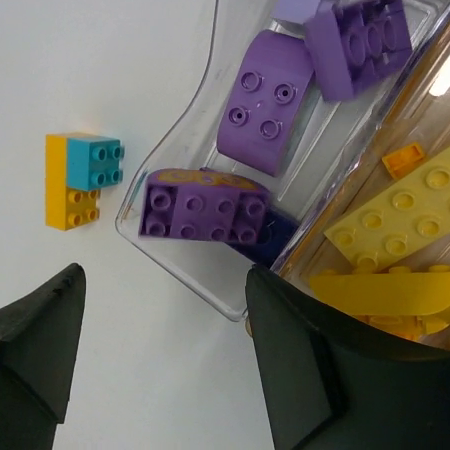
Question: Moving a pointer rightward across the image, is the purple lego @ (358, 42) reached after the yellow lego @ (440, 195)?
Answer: No

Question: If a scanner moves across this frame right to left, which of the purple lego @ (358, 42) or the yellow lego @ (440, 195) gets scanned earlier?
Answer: The yellow lego

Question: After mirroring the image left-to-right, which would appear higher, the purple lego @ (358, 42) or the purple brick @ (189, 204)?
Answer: The purple lego

